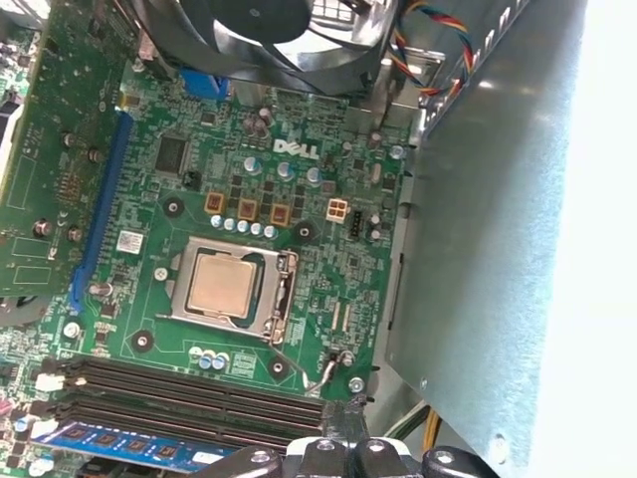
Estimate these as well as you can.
Work out how much farther the cpu at pixel (224, 284) lies from the camera than the fan at pixel (260, 30) does. A rough figure will do. Tell me briefly.
Answer: 71 millimetres.
what depth is the spot at (502, 177) at
A rough figure will do. Tell me briefly.
Answer: About 117 millimetres from the camera.
Please estimate how far the cpu at pixel (224, 284) lies from the fan at pixel (260, 30). A rough figure will do. Tell me briefly.
Answer: Around 125 millimetres.
What depth would a depth sensor at the camera report for the spot at (636, 268)? A rough figure will do. Tell me briefly.
Answer: I'd estimate 80 millimetres.
i need the depth for the spot at (25, 398)
A rough figure will do. Tell me briefly.
Answer: Roughly 210 millimetres from the viewpoint.
What distance separates the spot at (33, 350) from the camera? A rough figure will do. Tell me briefly.
Answer: The depth is 213 millimetres.
What distance is the spot at (569, 83) from the camera at? A rough figure will do. Tell me briefly.
Answer: Roughly 91 millimetres.
